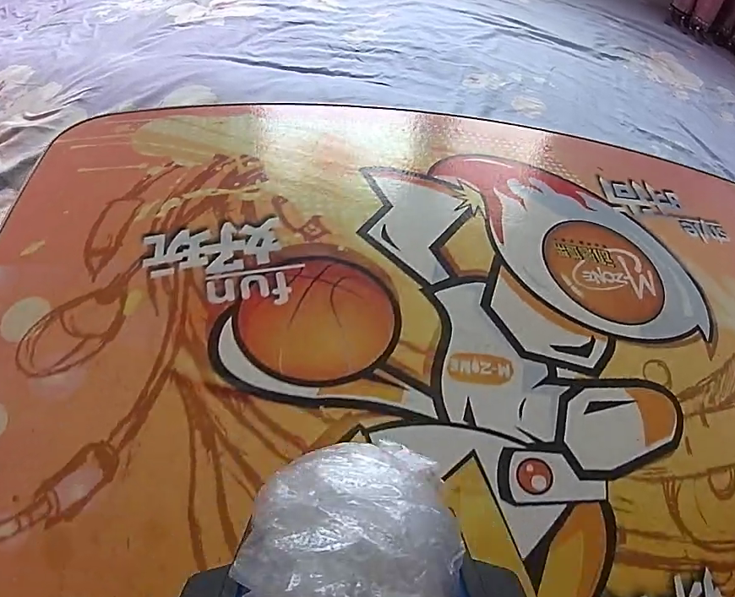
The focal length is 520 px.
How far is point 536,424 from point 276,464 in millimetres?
88

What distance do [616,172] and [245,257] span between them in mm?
214

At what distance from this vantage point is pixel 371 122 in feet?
0.881

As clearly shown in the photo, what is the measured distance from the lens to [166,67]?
2.465 ft

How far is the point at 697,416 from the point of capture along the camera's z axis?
0.177 metres

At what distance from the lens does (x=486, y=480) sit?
15.3cm

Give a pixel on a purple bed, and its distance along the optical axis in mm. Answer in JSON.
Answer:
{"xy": [356, 36], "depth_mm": 868}

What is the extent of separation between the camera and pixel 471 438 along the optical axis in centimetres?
16.2

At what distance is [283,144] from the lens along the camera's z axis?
9.78 inches

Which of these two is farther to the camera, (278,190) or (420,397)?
(278,190)

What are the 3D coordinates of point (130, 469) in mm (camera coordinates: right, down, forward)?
(-74, 51, 143)

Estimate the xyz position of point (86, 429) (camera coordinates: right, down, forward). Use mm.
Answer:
(-93, 40, 149)

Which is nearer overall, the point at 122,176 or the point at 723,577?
the point at 723,577

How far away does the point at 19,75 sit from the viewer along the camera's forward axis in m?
0.724

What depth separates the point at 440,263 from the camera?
0.208m

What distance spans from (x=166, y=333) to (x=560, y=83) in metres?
0.929

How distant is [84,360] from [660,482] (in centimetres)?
21.3

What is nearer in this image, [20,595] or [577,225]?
[20,595]
